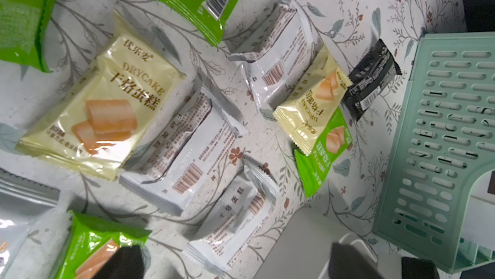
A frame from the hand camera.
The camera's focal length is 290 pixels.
Tell me how wide the black packet located at (374,72) is. Round it. Answer in a sentence. -> It measures about 0.04 m.
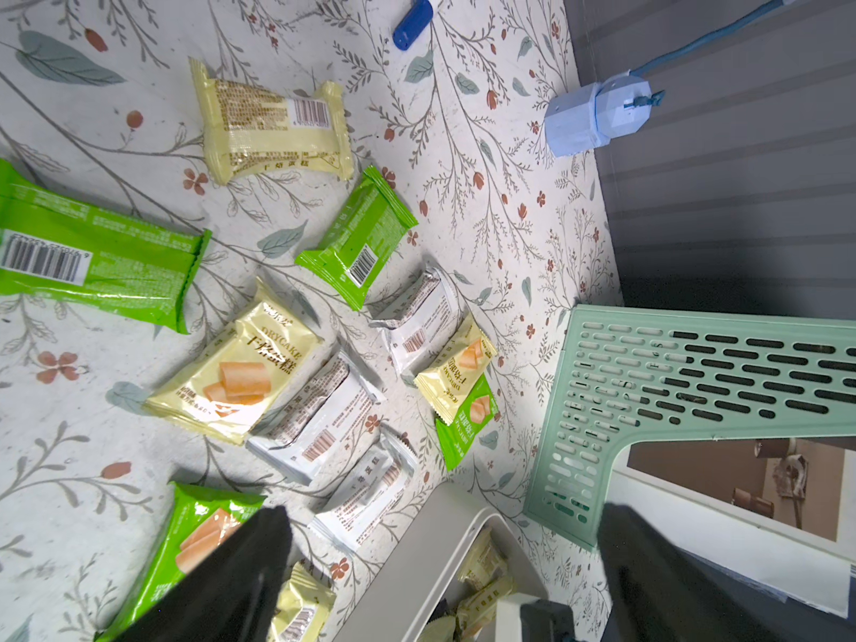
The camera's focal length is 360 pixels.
Tell me how wide the white packet located at (373,484) is. Round it. Answer in a sentence. -> It measures about 0.04 m.
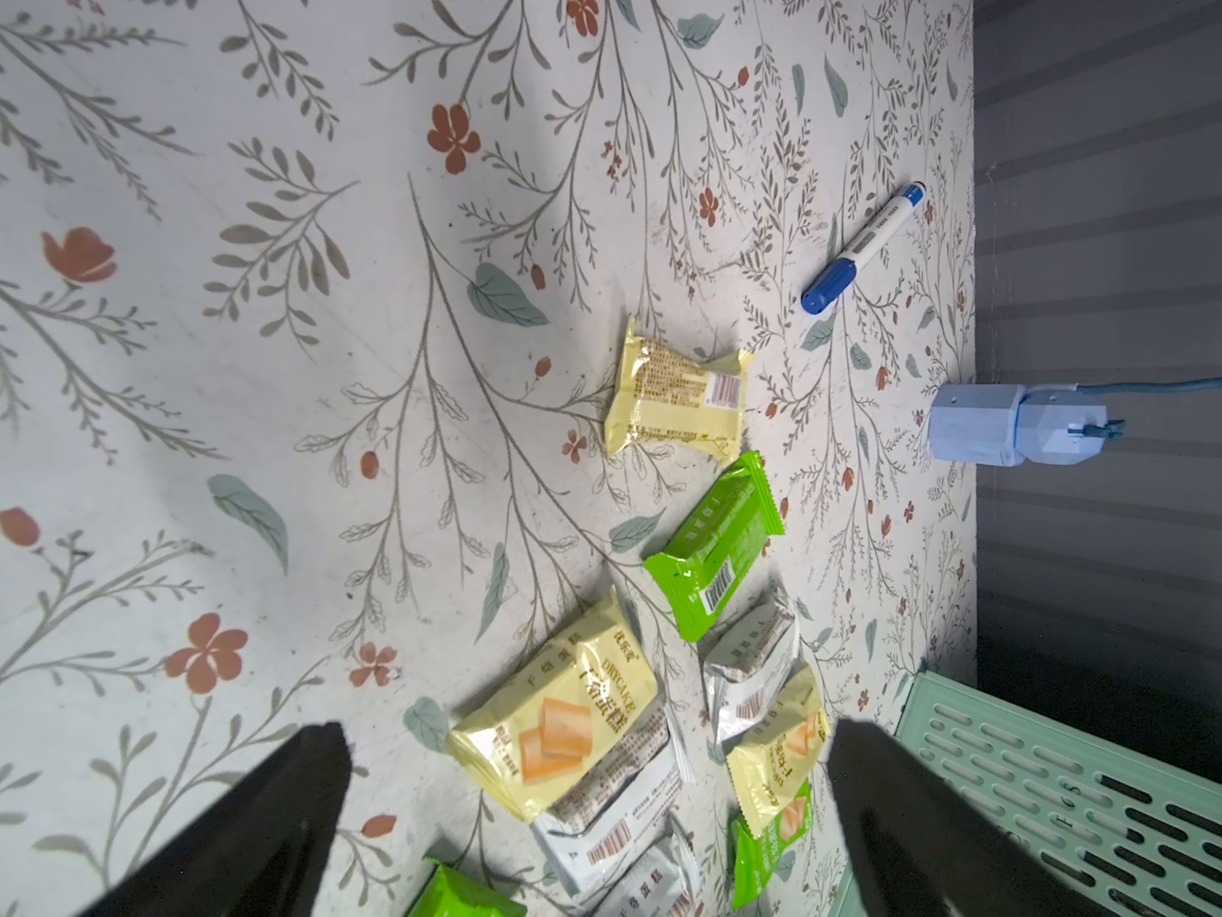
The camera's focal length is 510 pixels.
Tell me how wide the pale yellow pillow-shaped foil packet located at (564,708) is. Round it. Answer in a sentence. -> It measures about 0.05 m.
